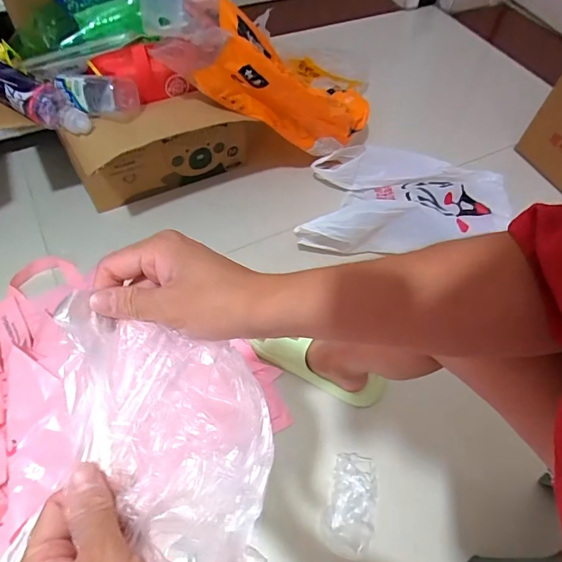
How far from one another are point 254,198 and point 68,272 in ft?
1.541

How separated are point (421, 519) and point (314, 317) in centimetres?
57.2

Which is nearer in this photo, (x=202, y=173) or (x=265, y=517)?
(x=265, y=517)

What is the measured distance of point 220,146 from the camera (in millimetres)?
1009

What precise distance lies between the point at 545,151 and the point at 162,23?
99.3 centimetres

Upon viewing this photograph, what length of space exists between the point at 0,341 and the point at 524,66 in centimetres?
205.0

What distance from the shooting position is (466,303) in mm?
255

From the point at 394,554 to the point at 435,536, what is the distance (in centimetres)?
7.1

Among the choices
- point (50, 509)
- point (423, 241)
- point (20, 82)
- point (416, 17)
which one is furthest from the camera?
point (416, 17)

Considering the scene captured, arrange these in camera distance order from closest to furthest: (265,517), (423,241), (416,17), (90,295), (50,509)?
1. (50,509)
2. (90,295)
3. (265,517)
4. (423,241)
5. (416,17)

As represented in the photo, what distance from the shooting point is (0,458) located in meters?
0.646

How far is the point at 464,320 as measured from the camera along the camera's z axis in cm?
25.6

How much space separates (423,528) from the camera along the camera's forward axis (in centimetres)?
64.3

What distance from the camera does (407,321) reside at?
10.22 inches

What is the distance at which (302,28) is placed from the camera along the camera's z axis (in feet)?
5.277

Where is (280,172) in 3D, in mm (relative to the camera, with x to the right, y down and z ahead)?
(-1, -284, 1072)

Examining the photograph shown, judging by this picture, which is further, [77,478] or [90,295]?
[90,295]

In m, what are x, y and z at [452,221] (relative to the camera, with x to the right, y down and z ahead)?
(0.367, -0.127, 0.863)

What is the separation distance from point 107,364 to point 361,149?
95.8cm

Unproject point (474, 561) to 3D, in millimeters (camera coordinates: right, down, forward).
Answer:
(296, 429, 616)

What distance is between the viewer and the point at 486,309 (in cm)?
25.3

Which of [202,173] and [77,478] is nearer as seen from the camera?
[77,478]

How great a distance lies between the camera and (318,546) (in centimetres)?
62.4
